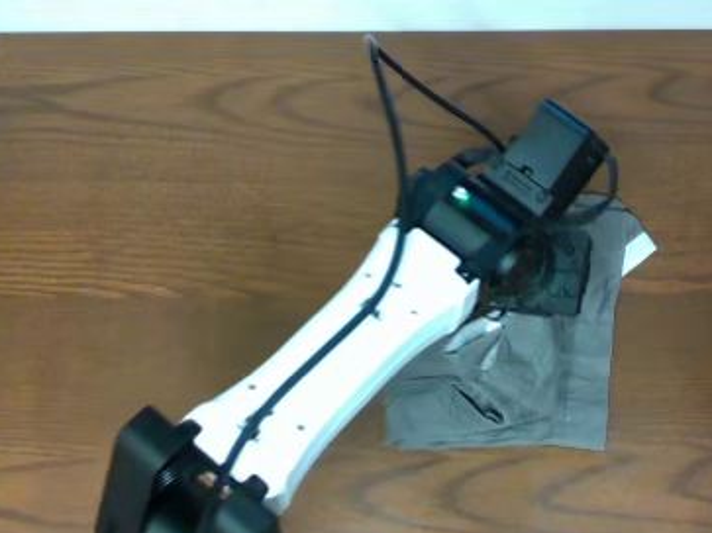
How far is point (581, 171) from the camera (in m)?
0.590
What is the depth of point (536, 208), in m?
0.571
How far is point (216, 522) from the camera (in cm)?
43.2
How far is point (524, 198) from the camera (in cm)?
57.3
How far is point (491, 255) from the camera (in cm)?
51.1
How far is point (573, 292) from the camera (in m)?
0.679
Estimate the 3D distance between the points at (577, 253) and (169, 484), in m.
0.352
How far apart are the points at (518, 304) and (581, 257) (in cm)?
5.9
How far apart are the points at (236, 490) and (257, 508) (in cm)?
1.4
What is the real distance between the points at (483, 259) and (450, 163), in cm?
7.2
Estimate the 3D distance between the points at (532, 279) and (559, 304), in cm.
4.9
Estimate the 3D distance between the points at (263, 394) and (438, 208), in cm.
15.2
